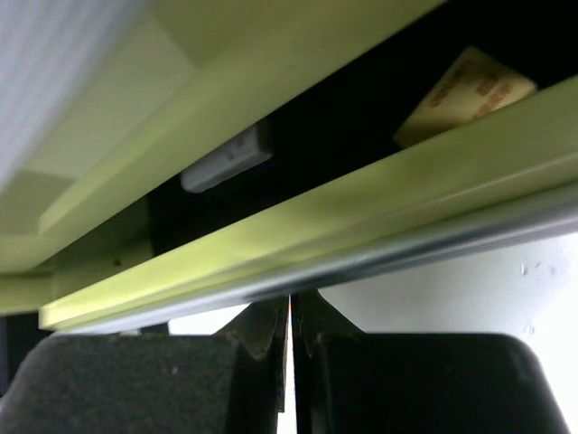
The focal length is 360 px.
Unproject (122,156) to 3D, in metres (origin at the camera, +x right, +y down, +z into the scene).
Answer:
(-0.048, -0.018, 0.099)

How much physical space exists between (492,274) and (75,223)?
14.8cm

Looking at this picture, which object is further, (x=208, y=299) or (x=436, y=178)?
(x=208, y=299)

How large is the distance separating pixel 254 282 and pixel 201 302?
21 millimetres

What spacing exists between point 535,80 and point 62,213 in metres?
0.157

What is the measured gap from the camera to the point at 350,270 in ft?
0.254

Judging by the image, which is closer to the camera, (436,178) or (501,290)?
(436,178)

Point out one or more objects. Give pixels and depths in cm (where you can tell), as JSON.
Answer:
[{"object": "silver handle rail", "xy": [379, 258], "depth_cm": 7.3}, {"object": "tan card", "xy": [470, 90]}]

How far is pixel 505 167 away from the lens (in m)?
0.059

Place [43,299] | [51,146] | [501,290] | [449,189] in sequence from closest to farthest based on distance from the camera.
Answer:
[449,189], [51,146], [501,290], [43,299]

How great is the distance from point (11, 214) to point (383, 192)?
12.0cm

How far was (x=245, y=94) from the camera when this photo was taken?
0.281ft

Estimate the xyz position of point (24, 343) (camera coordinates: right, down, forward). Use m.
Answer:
(-0.136, 0.062, 0.177)

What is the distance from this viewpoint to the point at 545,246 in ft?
0.356

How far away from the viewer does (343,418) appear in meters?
0.030

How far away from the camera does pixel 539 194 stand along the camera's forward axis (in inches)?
2.36

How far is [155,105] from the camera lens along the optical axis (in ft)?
0.273

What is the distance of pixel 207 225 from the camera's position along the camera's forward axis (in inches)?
6.86
